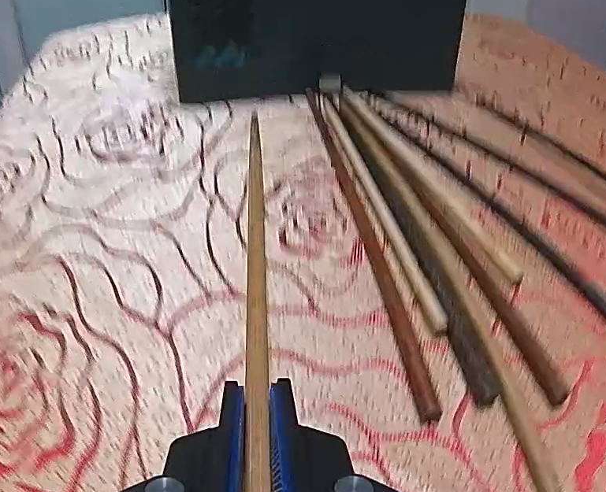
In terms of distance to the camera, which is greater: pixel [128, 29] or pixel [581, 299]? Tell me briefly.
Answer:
I'd go with pixel [128, 29].
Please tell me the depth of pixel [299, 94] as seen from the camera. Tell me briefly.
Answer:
Around 13.0 inches.
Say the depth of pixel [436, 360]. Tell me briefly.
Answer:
6.4 inches or so.
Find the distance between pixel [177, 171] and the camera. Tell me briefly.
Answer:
Maybe 9.8 inches.
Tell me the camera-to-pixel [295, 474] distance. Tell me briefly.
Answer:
Maybe 3.1 inches.
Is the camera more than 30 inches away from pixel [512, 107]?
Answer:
no
